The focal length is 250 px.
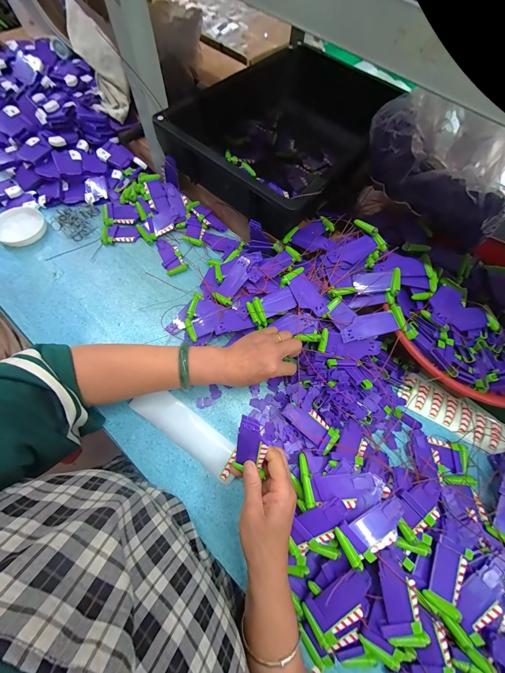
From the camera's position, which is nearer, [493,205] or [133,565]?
[133,565]

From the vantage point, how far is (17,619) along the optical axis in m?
0.13

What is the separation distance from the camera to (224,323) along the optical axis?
0.41m

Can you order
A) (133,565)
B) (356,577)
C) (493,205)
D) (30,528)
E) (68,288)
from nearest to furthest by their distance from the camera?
1. (30,528)
2. (133,565)
3. (356,577)
4. (493,205)
5. (68,288)

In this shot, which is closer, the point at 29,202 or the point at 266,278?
the point at 266,278

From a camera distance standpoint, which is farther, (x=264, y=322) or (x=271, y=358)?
(x=264, y=322)

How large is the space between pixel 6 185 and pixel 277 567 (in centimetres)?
84.2

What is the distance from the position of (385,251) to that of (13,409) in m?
0.51

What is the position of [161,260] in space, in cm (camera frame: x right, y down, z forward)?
(-18.3, -15.2, 49.6)

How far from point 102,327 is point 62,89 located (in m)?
0.59

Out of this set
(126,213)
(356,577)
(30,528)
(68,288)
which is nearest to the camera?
(30,528)

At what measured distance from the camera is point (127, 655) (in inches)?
5.58

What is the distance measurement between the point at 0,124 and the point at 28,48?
0.981 feet

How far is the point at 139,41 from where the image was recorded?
350 mm

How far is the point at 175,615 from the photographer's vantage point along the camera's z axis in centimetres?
20.1

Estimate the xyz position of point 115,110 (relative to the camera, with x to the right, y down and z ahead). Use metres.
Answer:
(-0.302, -0.501, 0.545)

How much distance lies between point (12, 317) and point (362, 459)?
2.064 feet

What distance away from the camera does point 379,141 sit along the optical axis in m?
0.43

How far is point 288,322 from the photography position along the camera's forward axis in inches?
16.07

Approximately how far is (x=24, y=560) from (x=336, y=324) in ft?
1.33

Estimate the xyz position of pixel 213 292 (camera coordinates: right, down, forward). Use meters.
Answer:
(-0.071, -0.079, 0.443)

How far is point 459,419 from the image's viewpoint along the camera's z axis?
40.4 centimetres

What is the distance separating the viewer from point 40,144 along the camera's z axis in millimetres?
526
